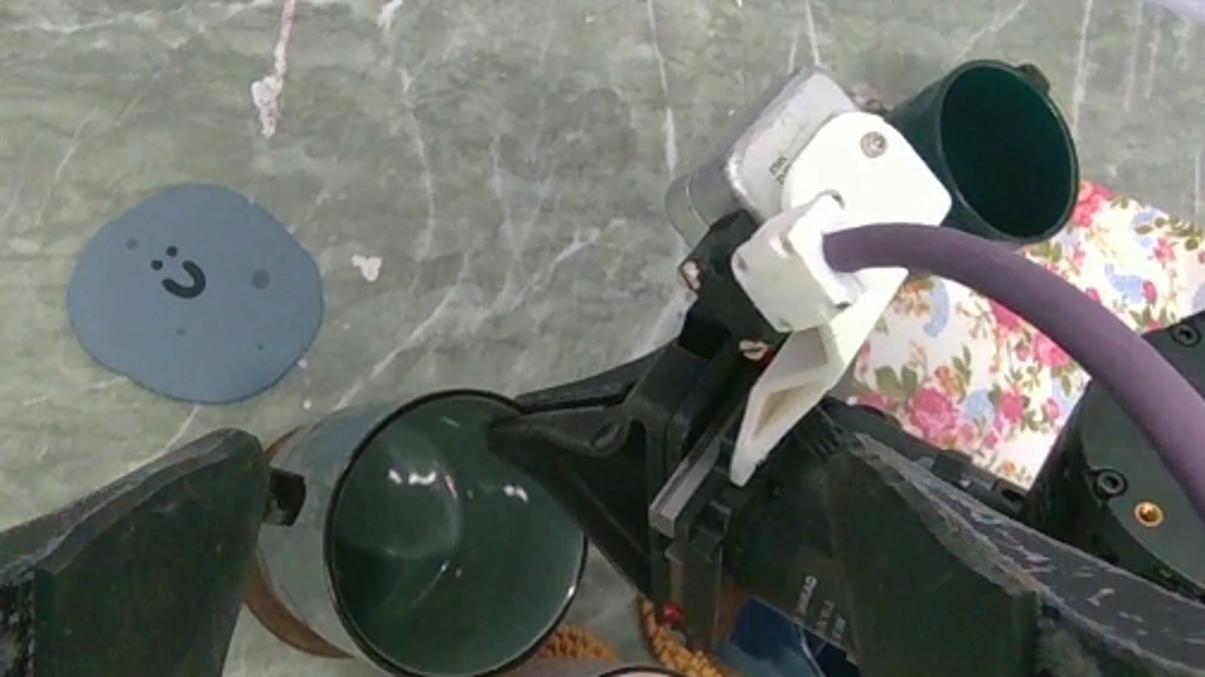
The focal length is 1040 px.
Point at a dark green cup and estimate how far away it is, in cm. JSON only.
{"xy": [981, 123], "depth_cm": 50.7}
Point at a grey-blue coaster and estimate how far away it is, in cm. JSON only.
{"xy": [192, 283], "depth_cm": 39.0}
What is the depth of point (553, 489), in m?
0.325
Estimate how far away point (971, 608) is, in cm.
9.5
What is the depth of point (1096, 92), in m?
0.648
